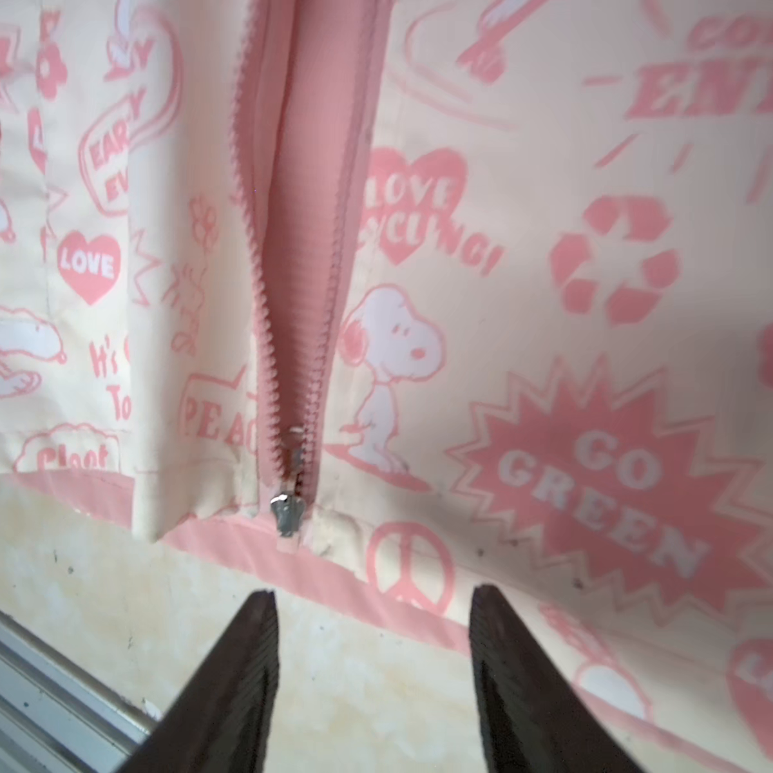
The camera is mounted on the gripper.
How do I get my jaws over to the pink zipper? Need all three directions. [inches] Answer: 0.7 left, then 4.2 up, then 3.1 forward
